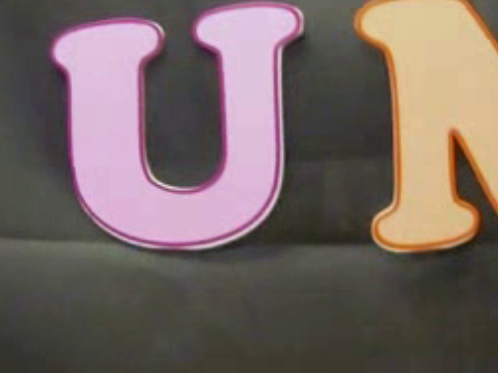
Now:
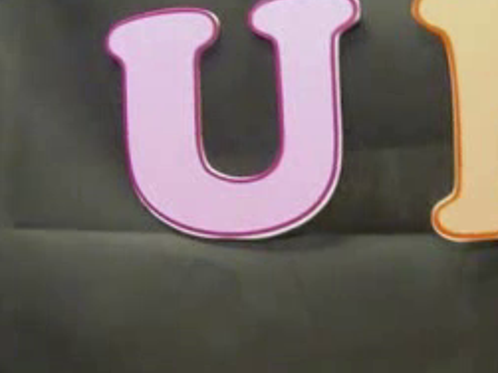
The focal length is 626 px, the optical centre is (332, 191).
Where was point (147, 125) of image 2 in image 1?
[91, 136]
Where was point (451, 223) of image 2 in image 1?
[390, 234]
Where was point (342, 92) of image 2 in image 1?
[284, 104]
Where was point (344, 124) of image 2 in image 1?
[286, 135]
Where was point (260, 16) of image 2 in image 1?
[205, 28]
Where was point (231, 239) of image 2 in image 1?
[174, 249]
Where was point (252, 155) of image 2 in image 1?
[195, 166]
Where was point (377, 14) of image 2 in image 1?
[320, 27]
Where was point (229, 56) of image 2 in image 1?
[173, 67]
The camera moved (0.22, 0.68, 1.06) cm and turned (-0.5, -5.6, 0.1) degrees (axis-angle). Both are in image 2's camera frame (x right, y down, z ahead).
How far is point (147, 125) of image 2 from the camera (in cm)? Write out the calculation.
In image 1: (91, 136)
Lens distortion: too large to triangulate
Depth by eye ≈ 69.1 cm
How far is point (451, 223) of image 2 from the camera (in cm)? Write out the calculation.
In image 1: (390, 234)
Lens distortion: too large to triangulate
Depth by eye ≈ 60.8 cm
